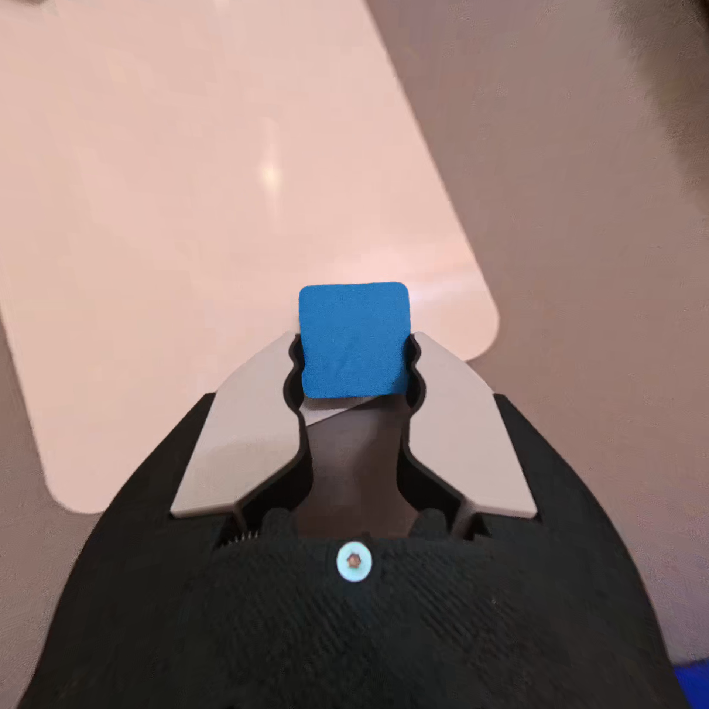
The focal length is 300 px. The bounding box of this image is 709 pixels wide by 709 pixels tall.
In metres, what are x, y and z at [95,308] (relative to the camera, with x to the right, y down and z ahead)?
(-0.129, -0.023, 0.148)

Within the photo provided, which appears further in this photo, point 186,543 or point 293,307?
point 293,307

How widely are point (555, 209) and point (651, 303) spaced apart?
0.074m

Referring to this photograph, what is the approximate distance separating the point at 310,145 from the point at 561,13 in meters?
0.180

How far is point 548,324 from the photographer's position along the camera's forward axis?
0.160 m

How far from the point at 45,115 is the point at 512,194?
25.6 cm

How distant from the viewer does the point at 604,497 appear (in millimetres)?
150

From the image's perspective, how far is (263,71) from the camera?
16.7cm

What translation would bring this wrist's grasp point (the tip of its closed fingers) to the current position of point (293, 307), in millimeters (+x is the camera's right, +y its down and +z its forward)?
(-32, -17, 8)

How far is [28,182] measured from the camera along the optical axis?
15.3cm

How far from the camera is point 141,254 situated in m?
0.152

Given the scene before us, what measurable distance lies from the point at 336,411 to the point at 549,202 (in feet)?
0.547

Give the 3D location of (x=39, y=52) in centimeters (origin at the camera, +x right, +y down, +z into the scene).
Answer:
(-17.1, -16.3, 16.1)

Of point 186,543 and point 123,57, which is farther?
point 123,57

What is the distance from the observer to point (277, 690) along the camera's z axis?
0.038 metres

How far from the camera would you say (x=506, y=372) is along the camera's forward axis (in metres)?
0.156

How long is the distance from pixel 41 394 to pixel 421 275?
196 mm

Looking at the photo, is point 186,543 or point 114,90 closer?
point 186,543

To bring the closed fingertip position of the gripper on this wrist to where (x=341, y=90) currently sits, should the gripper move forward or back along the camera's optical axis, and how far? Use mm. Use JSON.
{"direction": "forward", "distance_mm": 24}

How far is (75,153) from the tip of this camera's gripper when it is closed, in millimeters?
177

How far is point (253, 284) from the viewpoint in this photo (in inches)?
6.04

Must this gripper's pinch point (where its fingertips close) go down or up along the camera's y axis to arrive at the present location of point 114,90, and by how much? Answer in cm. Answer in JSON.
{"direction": "up", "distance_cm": 13.5}

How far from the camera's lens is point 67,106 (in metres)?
0.159

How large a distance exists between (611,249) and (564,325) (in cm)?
5.3

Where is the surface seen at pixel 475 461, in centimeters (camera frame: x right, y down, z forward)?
(2.9, 2.6, 7.1)
